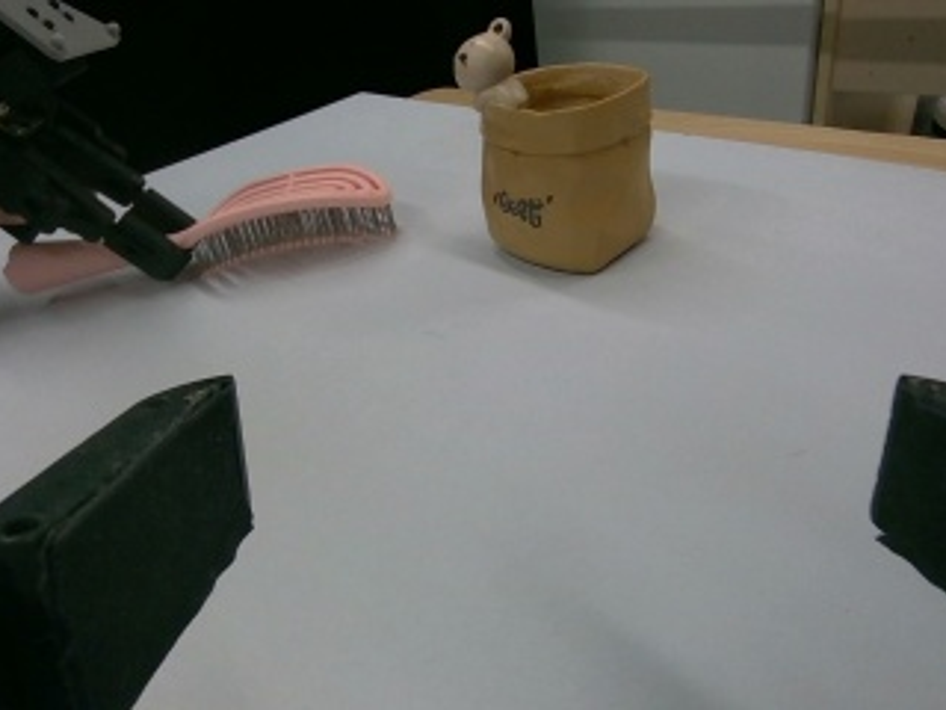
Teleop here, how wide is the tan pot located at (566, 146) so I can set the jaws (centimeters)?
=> 7.5
